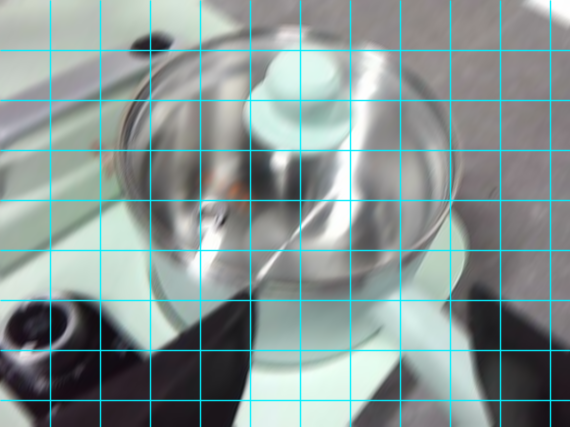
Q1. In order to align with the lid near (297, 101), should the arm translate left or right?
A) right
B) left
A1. B) left

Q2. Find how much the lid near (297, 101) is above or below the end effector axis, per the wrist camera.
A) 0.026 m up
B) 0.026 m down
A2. A) 0.026 m up

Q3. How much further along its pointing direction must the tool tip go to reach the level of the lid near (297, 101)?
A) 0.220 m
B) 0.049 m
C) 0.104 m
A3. C) 0.104 m

